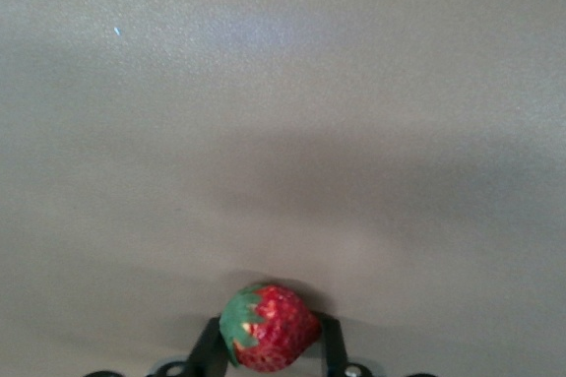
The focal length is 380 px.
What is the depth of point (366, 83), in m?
0.131
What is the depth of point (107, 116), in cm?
13.7
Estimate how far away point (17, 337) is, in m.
0.163
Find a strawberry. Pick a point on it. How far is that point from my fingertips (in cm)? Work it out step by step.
Where the fingertips would meet: pixel (276, 341), depth ≈ 16.4 cm
Strawberry: pixel (271, 328), depth ≈ 13.4 cm
Ahead = object depth - fingertip depth = 13.4 - 16.4 = -3.0 cm
Right of the fingertips ≈ 0.0 cm
Down from the fingertips ≈ -1.5 cm
Straight-line distance = √(ahead² + right² + down²) = √((-3.0)² + 0.0² + (-1.5)²) = 3.4 cm
